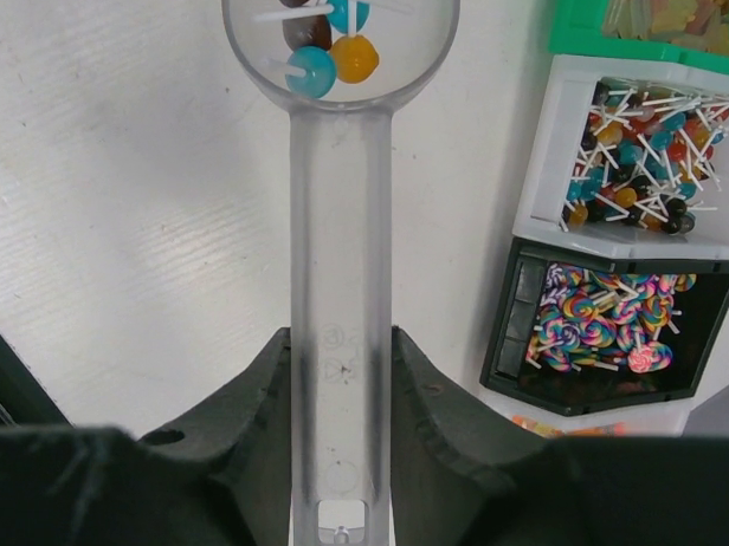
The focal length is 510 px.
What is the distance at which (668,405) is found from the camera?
0.419 m

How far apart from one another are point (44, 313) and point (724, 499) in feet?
1.071

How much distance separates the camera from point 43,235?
27.3 cm

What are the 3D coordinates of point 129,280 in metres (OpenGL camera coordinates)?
(-0.140, -0.005, -0.299)

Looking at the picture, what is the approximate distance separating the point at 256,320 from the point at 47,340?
0.123 metres

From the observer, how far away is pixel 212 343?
33.2 centimetres

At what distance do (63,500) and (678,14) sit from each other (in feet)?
1.525

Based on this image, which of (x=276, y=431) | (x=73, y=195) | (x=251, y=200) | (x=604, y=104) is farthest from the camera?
(x=604, y=104)

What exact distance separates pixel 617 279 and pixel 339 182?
1.112 feet

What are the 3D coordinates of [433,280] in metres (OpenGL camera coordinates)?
(0.052, -0.006, -0.387)

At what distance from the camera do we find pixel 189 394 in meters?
0.336

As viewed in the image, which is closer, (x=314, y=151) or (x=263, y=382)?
(x=263, y=382)

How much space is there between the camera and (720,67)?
1.076ft

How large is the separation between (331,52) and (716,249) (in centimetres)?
37.4

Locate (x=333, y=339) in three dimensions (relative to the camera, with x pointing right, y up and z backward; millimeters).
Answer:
(-8, -16, -122)

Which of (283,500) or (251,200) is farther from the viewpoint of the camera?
(251,200)

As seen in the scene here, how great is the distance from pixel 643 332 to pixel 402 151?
0.854 feet

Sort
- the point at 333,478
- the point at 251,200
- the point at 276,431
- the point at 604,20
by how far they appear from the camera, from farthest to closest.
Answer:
the point at 604,20 > the point at 251,200 > the point at 333,478 > the point at 276,431

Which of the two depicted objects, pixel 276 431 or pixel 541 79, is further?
pixel 541 79

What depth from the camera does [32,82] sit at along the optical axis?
0.251 m

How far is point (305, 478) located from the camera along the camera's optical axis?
0.391 feet

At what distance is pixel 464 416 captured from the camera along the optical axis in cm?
8.4

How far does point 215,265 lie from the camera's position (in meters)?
0.317
